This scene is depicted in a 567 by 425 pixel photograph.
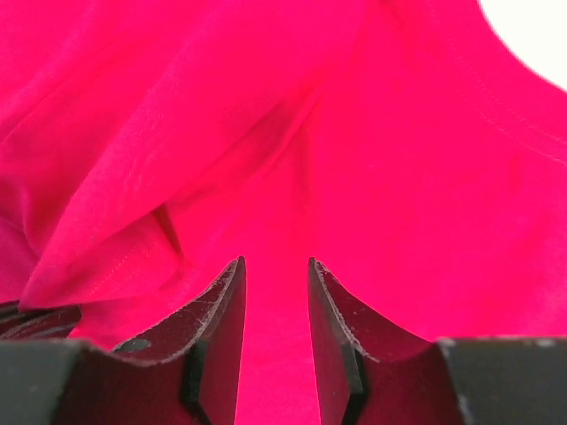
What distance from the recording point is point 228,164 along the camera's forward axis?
0.574 ft

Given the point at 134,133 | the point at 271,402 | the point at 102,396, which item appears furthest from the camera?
the point at 271,402

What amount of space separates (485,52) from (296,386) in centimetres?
17.3

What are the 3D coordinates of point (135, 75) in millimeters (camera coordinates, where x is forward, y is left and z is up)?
(170, 65, 60)

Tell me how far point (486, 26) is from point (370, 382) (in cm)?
16.7

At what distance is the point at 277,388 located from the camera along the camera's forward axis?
0.190 meters

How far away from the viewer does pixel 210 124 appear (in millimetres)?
165

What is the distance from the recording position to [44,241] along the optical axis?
0.582ft

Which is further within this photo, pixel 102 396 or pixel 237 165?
pixel 237 165

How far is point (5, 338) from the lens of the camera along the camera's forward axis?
14.2 cm

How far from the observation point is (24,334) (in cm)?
15.0

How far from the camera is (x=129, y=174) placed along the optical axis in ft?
0.530

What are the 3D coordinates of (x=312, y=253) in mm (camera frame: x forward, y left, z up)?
(180, -13, -19)

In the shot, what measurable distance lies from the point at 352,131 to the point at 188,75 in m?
0.073

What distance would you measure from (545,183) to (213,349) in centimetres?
16.1

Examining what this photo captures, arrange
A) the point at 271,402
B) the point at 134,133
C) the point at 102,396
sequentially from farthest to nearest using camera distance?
the point at 271,402 > the point at 134,133 > the point at 102,396

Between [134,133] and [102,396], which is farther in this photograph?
[134,133]

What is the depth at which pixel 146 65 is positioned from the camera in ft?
0.557

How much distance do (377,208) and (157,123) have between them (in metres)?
0.101

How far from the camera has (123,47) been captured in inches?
6.68

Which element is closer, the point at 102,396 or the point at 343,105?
the point at 102,396

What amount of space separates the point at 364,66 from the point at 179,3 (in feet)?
0.272

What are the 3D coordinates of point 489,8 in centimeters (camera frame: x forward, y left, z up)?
(16.8, -8.9, 8.8)
